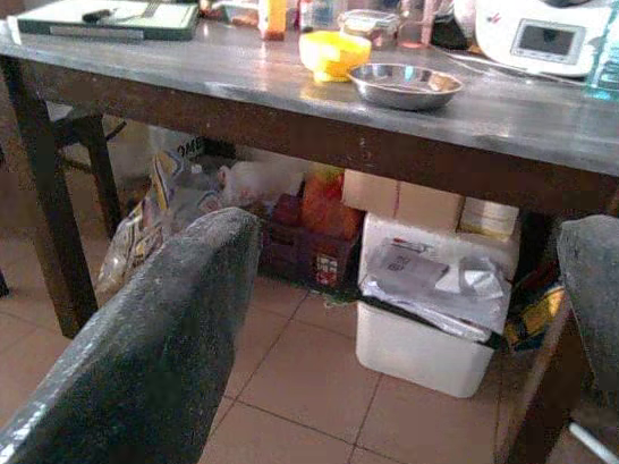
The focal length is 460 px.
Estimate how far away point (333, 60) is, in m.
0.649
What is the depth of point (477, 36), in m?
0.896
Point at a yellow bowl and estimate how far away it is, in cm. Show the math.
Position in the image: (329, 52)
Edges: (300, 56), (369, 56)
Apparent size = 369 - 300 = 69 px
Physical size: about 10.1 cm
Depth = focal length * physical size / apparent size = 460 * 10.1 / 69 = 67.3 cm
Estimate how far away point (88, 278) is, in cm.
105.9
